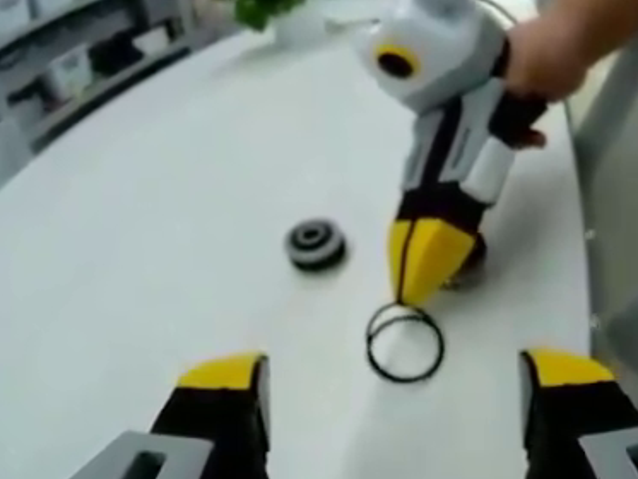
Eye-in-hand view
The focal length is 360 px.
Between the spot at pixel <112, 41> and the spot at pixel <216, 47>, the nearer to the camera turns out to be the spot at pixel <216, 47>.
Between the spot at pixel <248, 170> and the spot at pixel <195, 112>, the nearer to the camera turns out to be the spot at pixel <248, 170>.
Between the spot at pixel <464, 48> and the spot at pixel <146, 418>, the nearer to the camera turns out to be the spot at pixel <464, 48>.
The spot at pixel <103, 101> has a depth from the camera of 209.4 centimetres.
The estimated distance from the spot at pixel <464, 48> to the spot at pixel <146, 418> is 28.9 centimetres.
